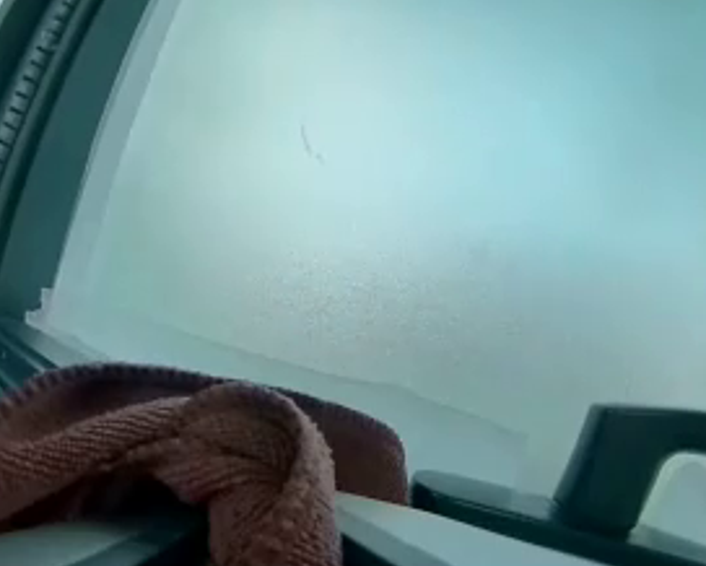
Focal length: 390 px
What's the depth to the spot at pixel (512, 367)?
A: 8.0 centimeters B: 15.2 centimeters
B
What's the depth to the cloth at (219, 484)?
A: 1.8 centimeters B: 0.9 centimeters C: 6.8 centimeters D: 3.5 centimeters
C
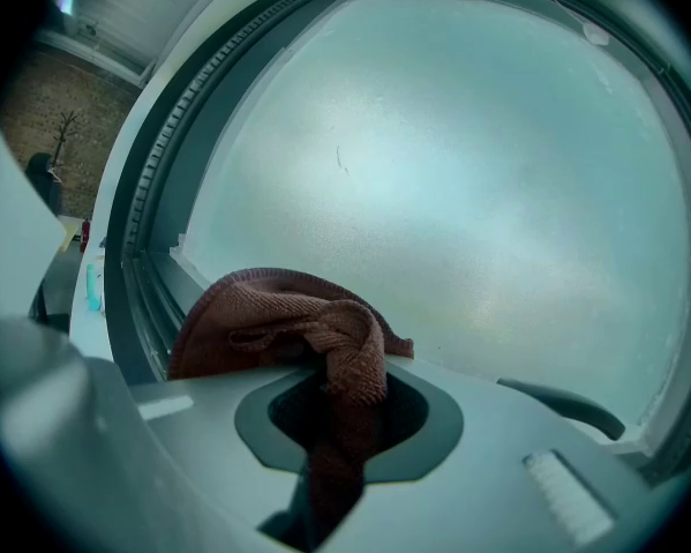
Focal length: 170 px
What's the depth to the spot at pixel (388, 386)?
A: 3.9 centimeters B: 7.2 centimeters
B
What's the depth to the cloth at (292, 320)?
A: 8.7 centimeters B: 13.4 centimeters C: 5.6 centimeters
A
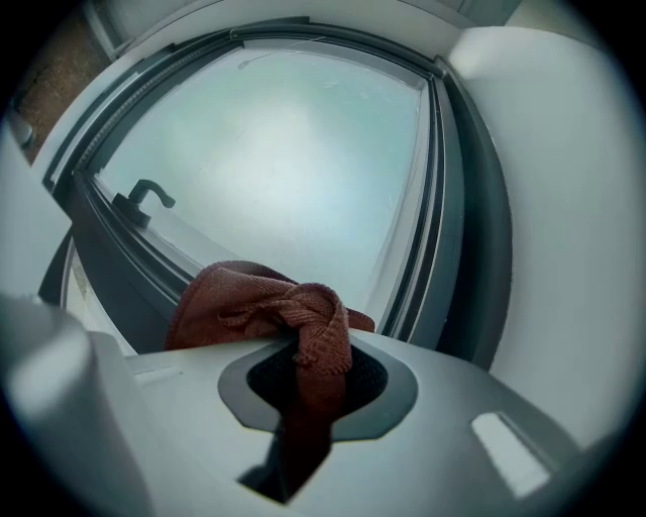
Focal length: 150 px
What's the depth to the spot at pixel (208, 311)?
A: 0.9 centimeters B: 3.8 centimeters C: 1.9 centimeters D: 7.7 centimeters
D
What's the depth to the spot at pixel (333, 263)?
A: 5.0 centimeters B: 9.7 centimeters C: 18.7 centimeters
C
